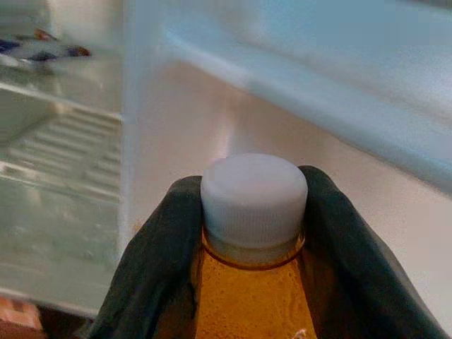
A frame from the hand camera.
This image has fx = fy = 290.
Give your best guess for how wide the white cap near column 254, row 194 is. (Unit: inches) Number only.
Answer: 1.0
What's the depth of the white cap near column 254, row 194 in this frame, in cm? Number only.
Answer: 6.8
